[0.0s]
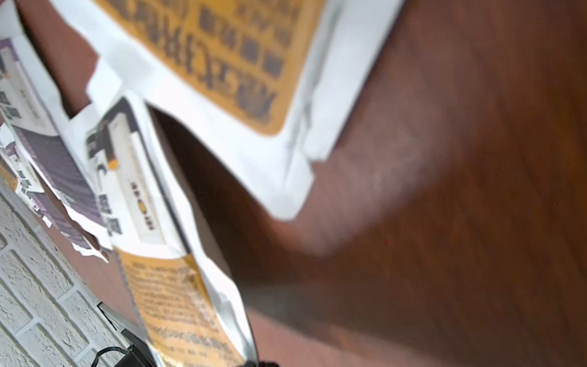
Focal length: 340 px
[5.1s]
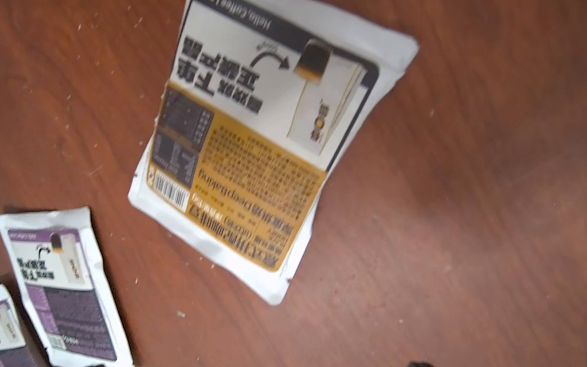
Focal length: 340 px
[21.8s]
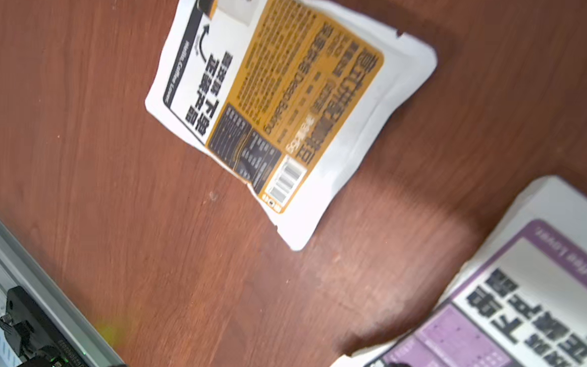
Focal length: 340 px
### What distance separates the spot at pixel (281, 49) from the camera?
15.1 centimeters

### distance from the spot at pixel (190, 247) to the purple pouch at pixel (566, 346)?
17.6 centimeters

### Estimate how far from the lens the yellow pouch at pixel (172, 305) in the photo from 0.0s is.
11.2 centimeters

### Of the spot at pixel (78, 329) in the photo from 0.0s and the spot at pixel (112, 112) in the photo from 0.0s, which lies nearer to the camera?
the spot at pixel (112, 112) in the photo from 0.0s

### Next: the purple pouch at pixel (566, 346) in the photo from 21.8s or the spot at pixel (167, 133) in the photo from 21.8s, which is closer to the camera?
the purple pouch at pixel (566, 346) in the photo from 21.8s

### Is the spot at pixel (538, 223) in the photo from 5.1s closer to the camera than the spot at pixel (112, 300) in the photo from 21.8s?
yes

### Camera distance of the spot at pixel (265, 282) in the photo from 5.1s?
16.3 centimeters

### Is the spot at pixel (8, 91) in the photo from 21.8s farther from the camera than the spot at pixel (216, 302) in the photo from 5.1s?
yes

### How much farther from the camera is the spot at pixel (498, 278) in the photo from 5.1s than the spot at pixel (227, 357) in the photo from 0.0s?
3.3 centimeters

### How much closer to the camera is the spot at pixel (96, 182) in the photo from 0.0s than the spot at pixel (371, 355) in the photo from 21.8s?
4.9 centimeters

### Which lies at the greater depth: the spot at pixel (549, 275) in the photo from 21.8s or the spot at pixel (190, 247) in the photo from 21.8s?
the spot at pixel (190, 247) in the photo from 21.8s

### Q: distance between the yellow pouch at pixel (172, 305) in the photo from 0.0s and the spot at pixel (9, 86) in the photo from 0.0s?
12.8 centimeters

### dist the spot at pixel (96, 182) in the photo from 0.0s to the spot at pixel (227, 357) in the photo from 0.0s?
7.0 centimeters

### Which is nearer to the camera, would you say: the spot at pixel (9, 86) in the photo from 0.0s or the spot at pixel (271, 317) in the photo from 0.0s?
the spot at pixel (271, 317) in the photo from 0.0s

